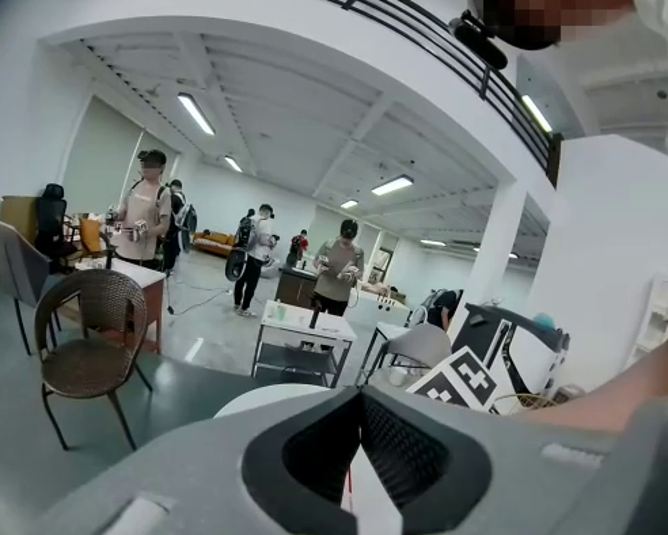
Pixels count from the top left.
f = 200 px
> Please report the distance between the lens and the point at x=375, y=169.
The point at x=375, y=169 has a depth from the camera of 3.405 metres.
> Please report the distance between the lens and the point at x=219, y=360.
The point at x=219, y=360 has a depth from the camera of 1.849 metres.
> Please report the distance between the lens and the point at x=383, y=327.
The point at x=383, y=327 has a depth from the camera of 1.931 metres.
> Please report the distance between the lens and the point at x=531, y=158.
The point at x=531, y=158 has a depth from the camera of 1.563 metres.
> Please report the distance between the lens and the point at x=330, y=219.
The point at x=330, y=219 has a depth from the camera of 5.198 metres.
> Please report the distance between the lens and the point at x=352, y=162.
The point at x=352, y=162 has a depth from the camera of 3.477 metres.
